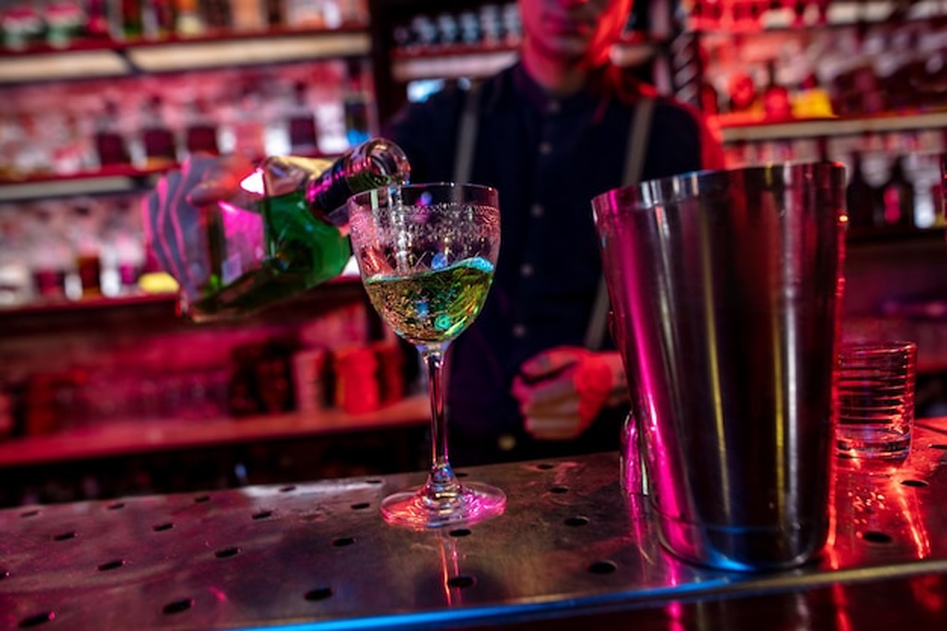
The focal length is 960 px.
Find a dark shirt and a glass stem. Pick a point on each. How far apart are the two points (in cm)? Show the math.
Dark shirt: at (534, 224), depth ≈ 102.7 cm
Glass stem: at (439, 432), depth ≈ 49.8 cm
Difference across the image ≈ 17.8 cm
Depth difference = 102.7 - 49.8 = 52.9 cm
Straight-line distance = √(difference across the image² + depth difference²) = √(17.8² + 52.9²) = 55.8 cm
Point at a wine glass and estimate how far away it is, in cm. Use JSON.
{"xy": [430, 310], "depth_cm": 48.7}
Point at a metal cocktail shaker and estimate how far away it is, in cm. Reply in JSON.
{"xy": [731, 353], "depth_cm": 37.4}
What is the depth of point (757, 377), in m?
0.37
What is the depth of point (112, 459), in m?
1.43
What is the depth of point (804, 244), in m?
0.37
